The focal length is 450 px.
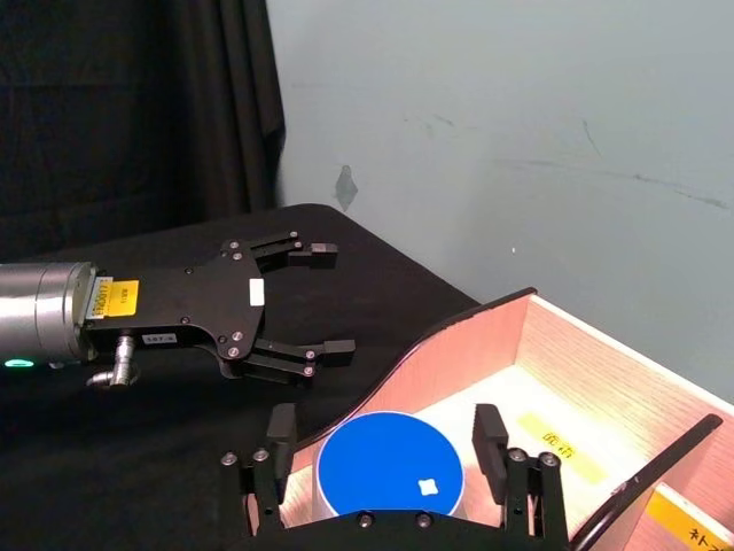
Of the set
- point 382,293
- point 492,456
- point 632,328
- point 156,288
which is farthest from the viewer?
point 382,293

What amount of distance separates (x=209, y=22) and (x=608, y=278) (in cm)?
72.8

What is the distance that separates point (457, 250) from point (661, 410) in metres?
0.336

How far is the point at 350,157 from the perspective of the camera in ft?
2.263

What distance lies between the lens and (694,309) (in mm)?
328

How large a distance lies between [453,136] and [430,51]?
3.71 inches

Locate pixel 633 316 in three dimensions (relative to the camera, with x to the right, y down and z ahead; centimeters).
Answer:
(22.2, 3.3, 37.0)

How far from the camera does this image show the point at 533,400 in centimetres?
27.0

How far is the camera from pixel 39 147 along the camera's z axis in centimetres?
67.4

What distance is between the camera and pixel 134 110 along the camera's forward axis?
747mm

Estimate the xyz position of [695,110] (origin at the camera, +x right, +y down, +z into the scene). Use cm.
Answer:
(21.9, -10.9, 29.6)

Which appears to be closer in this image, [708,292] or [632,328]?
[708,292]

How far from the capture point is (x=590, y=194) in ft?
1.226

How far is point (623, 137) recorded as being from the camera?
33.9cm

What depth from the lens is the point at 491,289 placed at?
50.5cm

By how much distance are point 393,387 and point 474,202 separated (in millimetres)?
305

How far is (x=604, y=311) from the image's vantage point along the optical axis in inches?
15.39

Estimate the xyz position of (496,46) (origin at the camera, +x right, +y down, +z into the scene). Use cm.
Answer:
(12.2, -21.1, 41.3)

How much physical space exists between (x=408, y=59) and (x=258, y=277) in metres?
0.364

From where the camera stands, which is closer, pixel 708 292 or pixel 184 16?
pixel 708 292

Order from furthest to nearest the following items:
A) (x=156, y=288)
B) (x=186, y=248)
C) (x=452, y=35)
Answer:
(x=186, y=248) → (x=452, y=35) → (x=156, y=288)

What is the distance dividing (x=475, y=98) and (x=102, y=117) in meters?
0.597

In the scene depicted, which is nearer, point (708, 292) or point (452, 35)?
point (708, 292)
